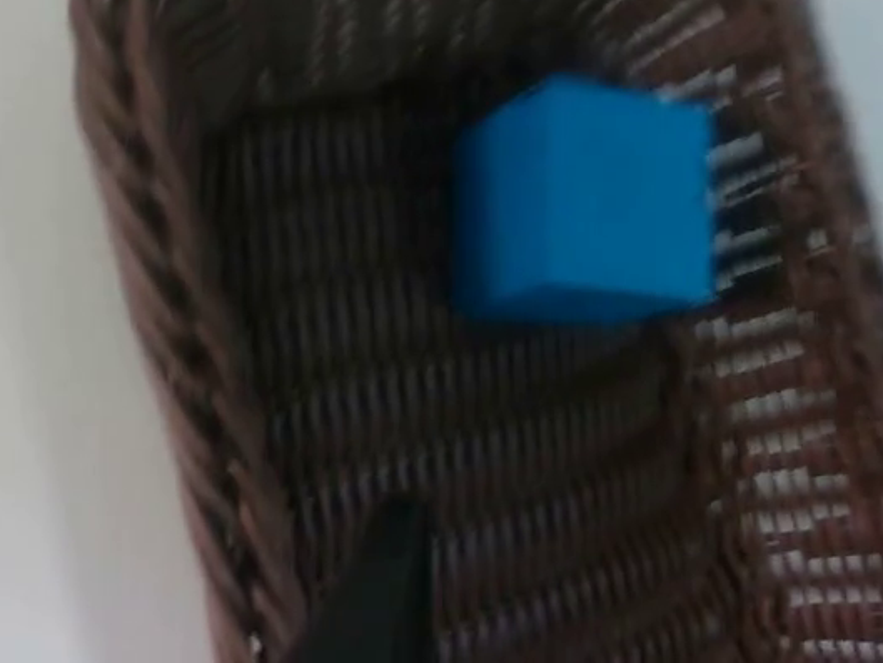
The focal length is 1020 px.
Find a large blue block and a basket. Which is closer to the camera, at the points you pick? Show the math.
Large blue block: at (583, 201), depth ≈ 24.2 cm
Basket: at (151, 264), depth ≈ 20.0 cm
Comparison: 20.0 < 24.2
Answer: basket
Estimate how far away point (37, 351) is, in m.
0.251
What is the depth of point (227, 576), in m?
0.199
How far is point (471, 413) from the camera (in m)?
0.286
